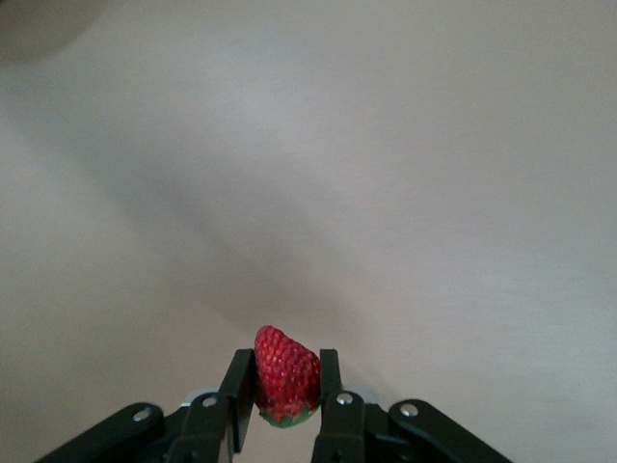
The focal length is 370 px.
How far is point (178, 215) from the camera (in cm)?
22.7
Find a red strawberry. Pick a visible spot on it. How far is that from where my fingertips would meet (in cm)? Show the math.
Where the fingertips would meet: at (286, 368), depth ≈ 16.4 cm
Red strawberry: at (287, 367), depth ≈ 14.1 cm
Forward = object depth - fingertip depth = 14.1 - 16.4 = -2.3 cm
Right of the fingertips ≈ 0.2 cm
Down from the fingertips ≈ -0.9 cm
Total distance = √(forward² + right² + down²) = √((-2.3)² + 0.2² + (-0.9)²) = 2.5 cm
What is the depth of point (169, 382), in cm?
22.4
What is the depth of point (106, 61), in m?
0.238
